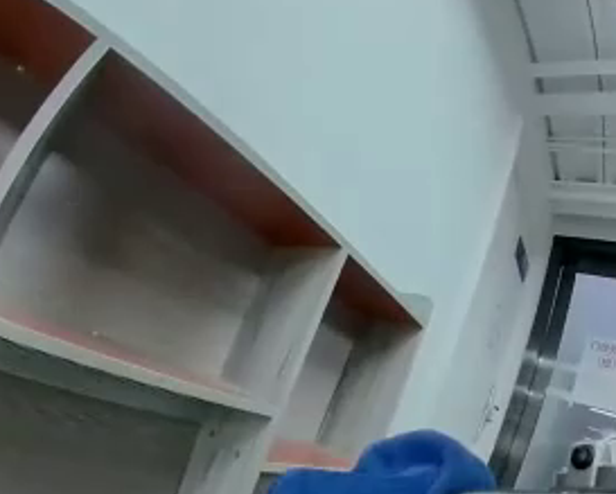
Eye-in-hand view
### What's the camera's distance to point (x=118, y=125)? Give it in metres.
0.356 metres

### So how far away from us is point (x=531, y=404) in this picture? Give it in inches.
66.5 inches

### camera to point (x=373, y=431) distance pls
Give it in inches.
20.0 inches

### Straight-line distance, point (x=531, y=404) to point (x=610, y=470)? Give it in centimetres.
214.9 centimetres

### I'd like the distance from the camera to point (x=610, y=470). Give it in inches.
4.7 inches

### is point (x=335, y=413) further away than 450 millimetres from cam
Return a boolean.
true

